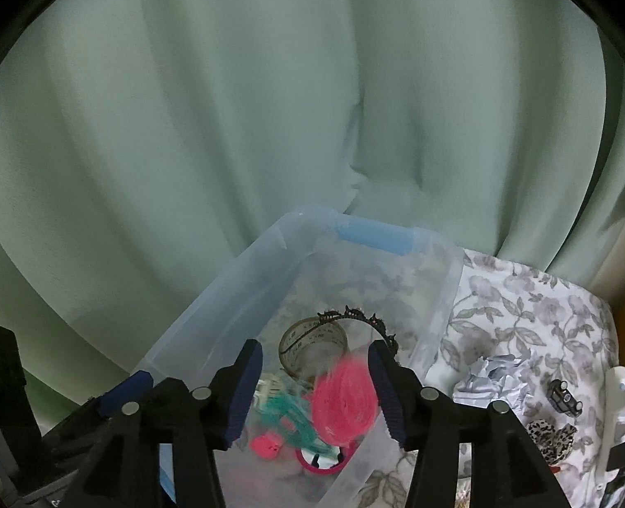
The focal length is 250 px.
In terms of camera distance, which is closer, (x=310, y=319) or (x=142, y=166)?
(x=142, y=166)

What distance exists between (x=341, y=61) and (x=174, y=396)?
41.8 centimetres

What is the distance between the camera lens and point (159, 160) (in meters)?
0.25

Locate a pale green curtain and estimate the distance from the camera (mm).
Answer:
(185, 132), 256 mm

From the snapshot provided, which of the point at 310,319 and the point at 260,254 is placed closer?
the point at 260,254

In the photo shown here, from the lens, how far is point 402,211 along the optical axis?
434mm

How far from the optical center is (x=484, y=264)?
14.67 inches

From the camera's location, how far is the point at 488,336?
0.28 metres

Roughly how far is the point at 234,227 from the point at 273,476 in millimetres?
367

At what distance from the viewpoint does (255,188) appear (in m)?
0.43

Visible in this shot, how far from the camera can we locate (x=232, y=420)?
0.216ft

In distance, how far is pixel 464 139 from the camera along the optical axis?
273 millimetres

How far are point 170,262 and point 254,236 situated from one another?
0.615 ft

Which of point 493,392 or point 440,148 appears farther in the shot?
point 440,148

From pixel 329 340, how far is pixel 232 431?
0.24 metres

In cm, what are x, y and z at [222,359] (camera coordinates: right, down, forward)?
(-10.3, 11.8, 25.6)

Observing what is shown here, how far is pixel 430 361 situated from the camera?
0.15 metres

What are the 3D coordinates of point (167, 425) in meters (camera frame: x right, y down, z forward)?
(-0.046, 0.052, 0.055)
